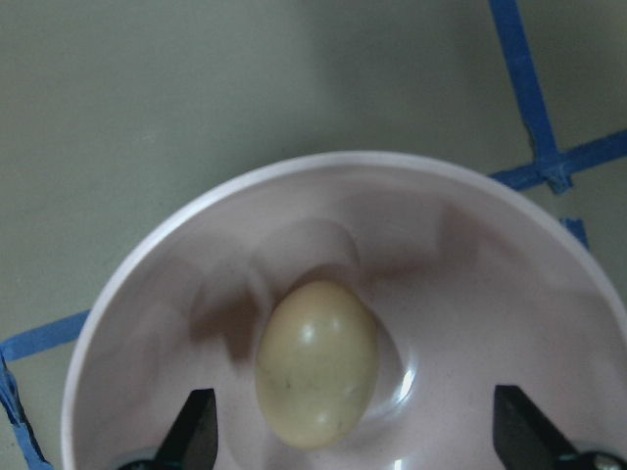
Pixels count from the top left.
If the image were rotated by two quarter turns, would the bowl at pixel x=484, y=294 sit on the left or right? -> left
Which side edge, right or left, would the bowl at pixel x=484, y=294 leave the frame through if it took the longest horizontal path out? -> left
